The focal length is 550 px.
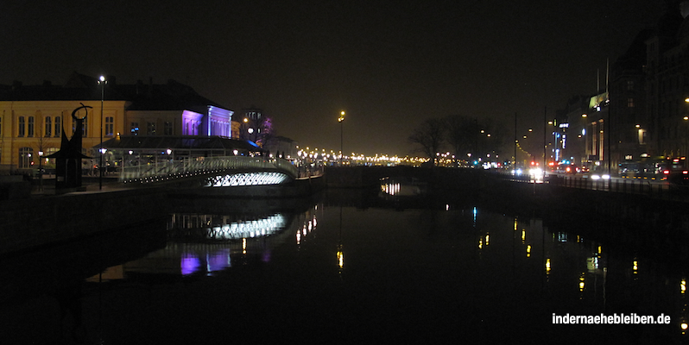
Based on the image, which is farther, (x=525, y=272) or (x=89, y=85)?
(x=89, y=85)

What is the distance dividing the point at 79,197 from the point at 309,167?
5219 cm

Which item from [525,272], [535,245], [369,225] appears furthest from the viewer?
[369,225]

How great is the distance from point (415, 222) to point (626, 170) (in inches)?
1121

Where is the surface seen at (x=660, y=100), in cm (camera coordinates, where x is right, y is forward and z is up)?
(4054, 7075, 926)

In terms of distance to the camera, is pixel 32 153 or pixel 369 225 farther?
pixel 32 153

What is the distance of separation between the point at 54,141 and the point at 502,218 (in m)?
55.5

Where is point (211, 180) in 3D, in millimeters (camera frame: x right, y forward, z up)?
(-10505, 43375, -646)

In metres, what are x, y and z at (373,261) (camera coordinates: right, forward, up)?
(1.28, 24.42, -3.96)

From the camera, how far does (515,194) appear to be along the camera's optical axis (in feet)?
189

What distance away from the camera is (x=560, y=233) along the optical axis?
3462cm

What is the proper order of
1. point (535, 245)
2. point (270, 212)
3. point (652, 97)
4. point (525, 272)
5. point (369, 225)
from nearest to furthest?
point (525, 272), point (535, 245), point (369, 225), point (270, 212), point (652, 97)

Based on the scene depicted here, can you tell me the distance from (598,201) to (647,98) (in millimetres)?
49077

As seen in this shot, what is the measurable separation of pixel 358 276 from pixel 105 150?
1953 inches

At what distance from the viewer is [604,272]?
2239 centimetres

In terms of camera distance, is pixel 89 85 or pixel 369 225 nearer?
pixel 369 225

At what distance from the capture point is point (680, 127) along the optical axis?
64.2 meters

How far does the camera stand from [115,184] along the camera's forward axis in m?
36.4

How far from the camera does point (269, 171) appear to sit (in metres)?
51.5

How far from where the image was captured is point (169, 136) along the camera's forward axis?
2493 inches

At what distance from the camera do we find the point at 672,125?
6662cm

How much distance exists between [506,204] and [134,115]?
153 ft

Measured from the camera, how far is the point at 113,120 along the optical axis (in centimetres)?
7019
